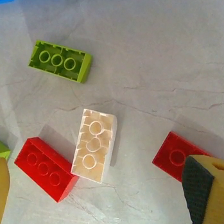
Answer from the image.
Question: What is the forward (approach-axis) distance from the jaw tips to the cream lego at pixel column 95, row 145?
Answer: It's 11.9 centimetres.

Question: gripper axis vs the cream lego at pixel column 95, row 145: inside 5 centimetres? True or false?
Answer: false

